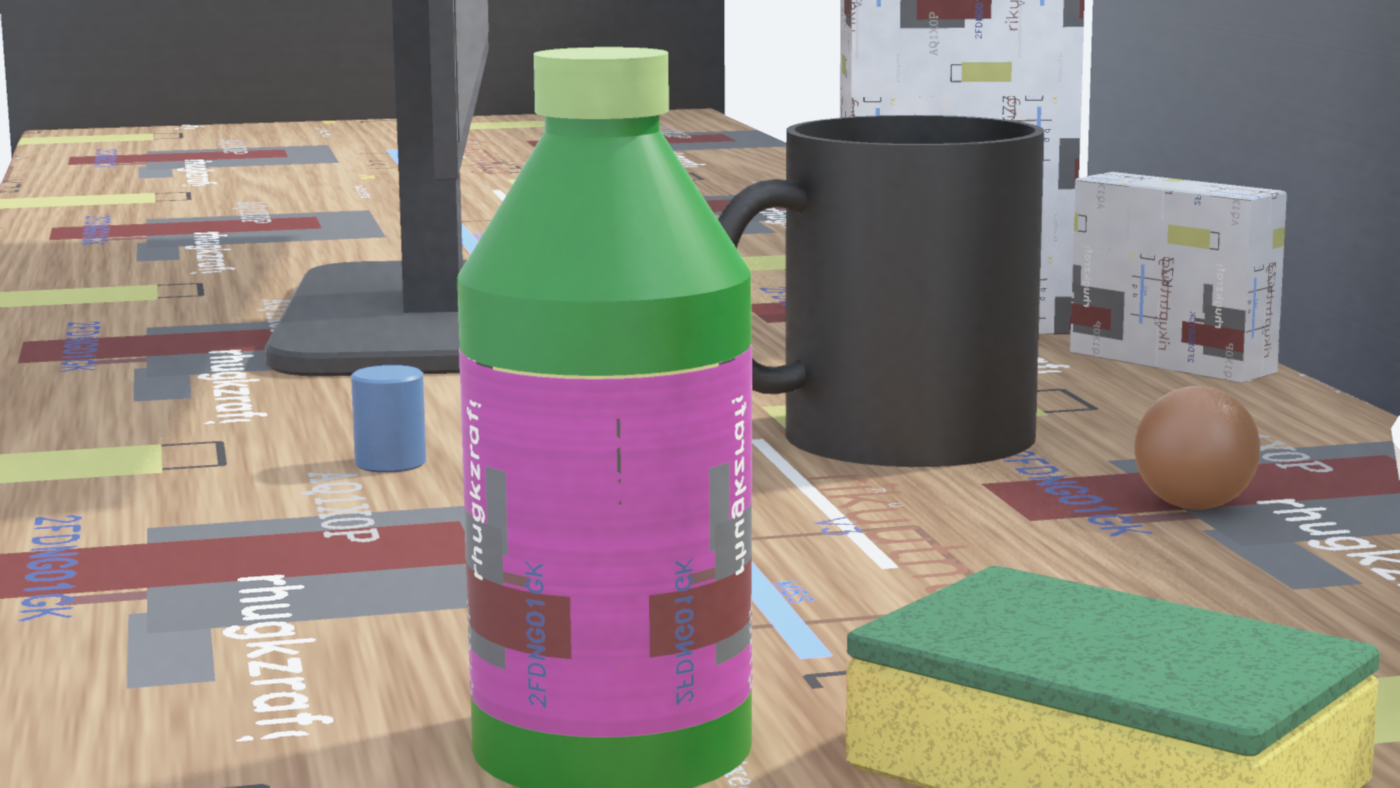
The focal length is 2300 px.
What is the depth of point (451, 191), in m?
1.009
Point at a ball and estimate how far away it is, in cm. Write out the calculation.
Position in the image: (1197, 447)
Opposite edges: (1153, 404), (1241, 491)
Size in pixels = √((1241 - 1153)² + (491 - 404)²) = 124 px
Actual size ≈ 3.9 cm
Depth = focal length × actual size / size in pixels = 2300 × 3.9 / 124 = 72.3 cm
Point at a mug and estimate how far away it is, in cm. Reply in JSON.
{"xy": [907, 287], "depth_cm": 78.3}
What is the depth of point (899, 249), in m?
0.780
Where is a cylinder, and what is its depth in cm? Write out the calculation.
Position in the image: (388, 418)
Opposite edges: (386, 365), (390, 472)
Size in pixels = √((390 - 386)² + (472 - 365)²) = 107 px
Actual size ≈ 3.7 cm
Depth = focal length × actual size / size in pixels = 2300 × 3.7 / 107 = 79.5 cm
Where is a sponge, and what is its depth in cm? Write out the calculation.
Position in the image: (1102, 693)
Opposite edges: (847, 677), (1373, 677)
Size in pixels = 1373 - 847 = 526 px
Actual size ≈ 11.7 cm
Depth = focal length × actual size / size in pixels = 2300 × 11.7 / 526 = 51.2 cm
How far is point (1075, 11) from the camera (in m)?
0.980
